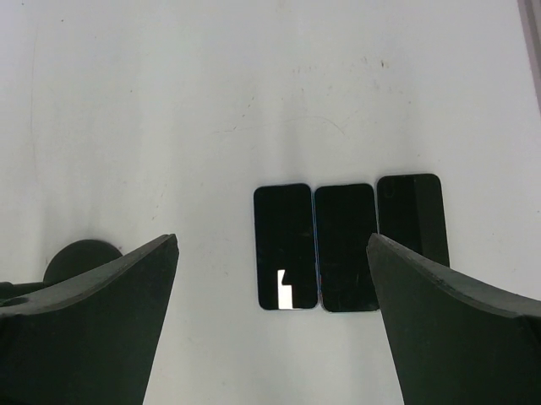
depth to the spot at pixel (418, 180):
37.9 cm.
d(the spot at pixel (350, 35), the spot at pixel (418, 180)):
20.7 cm.
camera range to the spot at pixel (63, 40):
48.2 cm.
lens-to-spot at pixel (281, 118) distance:
41.7 cm.
the spot at pixel (130, 369) depth estimate:
10.3 cm.
camera depth of the spot at pixel (350, 35):
42.1 cm.
the spot at pixel (347, 162) range from camera:
39.8 cm.
